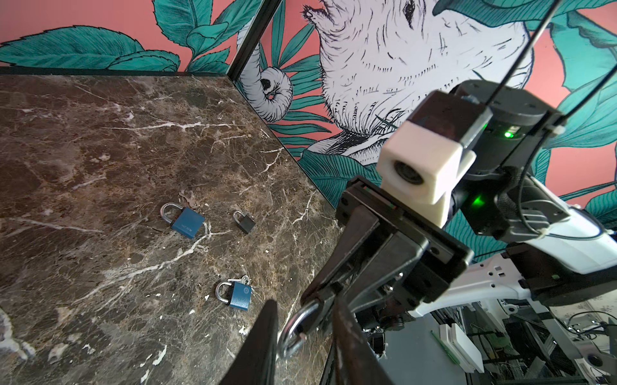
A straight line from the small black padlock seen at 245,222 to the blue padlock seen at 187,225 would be 12 cm long.
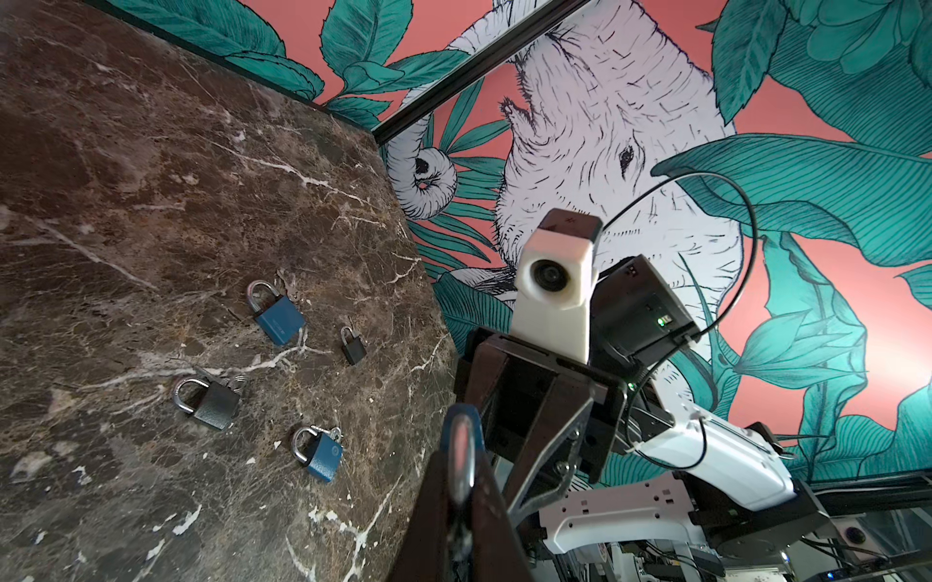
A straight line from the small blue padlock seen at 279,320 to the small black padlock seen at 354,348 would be 12 cm long.
